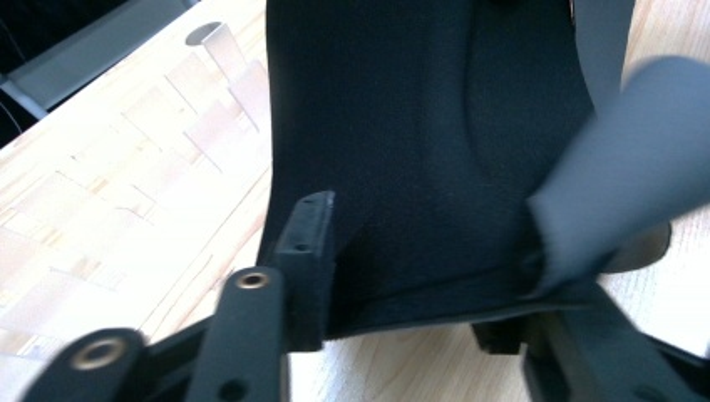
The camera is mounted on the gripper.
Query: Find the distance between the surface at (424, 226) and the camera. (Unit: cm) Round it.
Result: It's roughly 11 cm from the lens.
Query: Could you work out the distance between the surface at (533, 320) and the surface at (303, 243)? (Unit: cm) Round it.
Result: Around 5 cm.
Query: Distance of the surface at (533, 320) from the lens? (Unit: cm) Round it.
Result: 7 cm.
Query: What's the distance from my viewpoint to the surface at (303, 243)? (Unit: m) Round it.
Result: About 0.08 m from the camera.
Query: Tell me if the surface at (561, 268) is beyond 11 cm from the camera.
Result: No
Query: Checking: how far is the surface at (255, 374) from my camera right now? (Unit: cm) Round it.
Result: Estimated at 5 cm.
